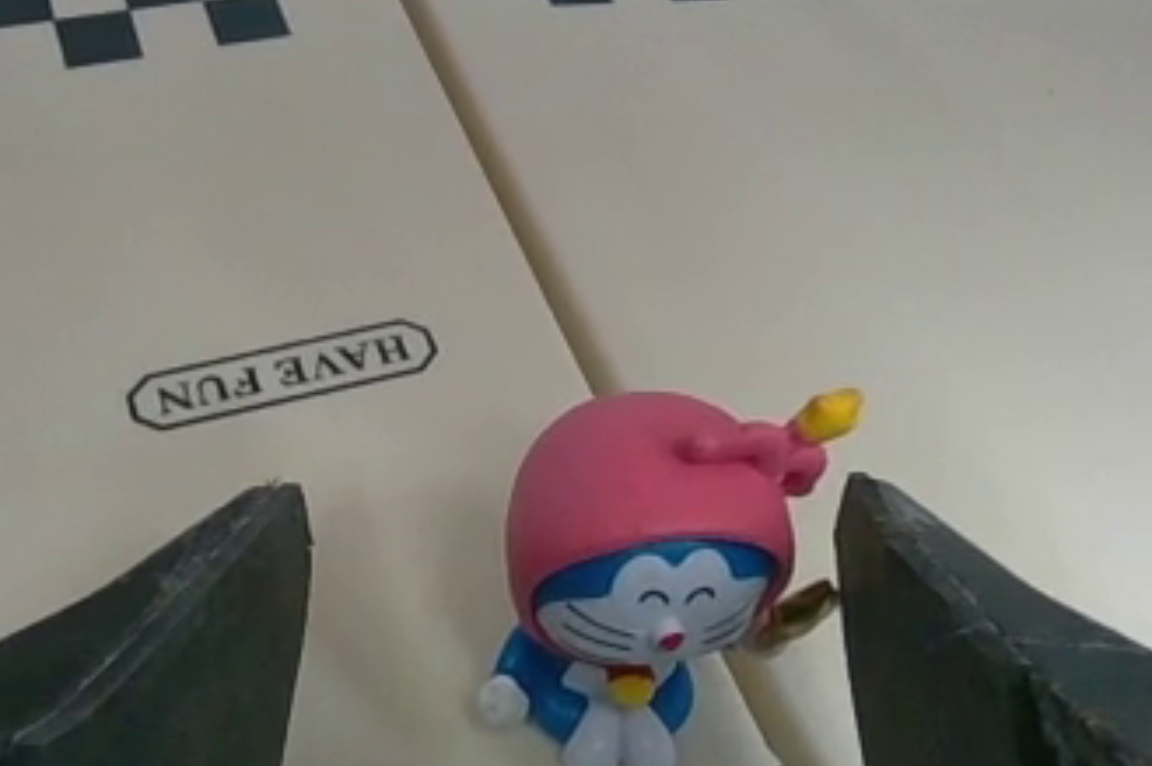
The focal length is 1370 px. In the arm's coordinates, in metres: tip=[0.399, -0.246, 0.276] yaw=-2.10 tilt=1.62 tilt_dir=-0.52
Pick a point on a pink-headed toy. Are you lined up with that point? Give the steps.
Pink-headed toy: pixel (653, 540)
Where the gripper would land, going straight down: (565, 517)
Gap right in the picture ≈ 0.005 m
Gap up in the picture ≈ -0.013 m
Picture right, in the arm's axes = (cos(yaw), sin(yaw)) = (cos(-2.10), sin(-2.10)) = (-0.505, -0.863)
Picture up, in the arm's axes = (-sin(yaw), cos(yaw)) = (0.863, -0.505)
Move = gap right × picture right + gap up × picture up = 0.005 × (-0.505, -0.863) + (-0.013) × (0.863, -0.505) = (-0.014, 0.002) m
New position = tip + move = (0.399, -0.246) + (-0.014, 0.002) = (0.385, -0.244) m
Length of the move = √((-0.014)² + 0.002²) = 0.014 m
Lined up (within 0.02 m)? 0.014 < 0.02, so yes
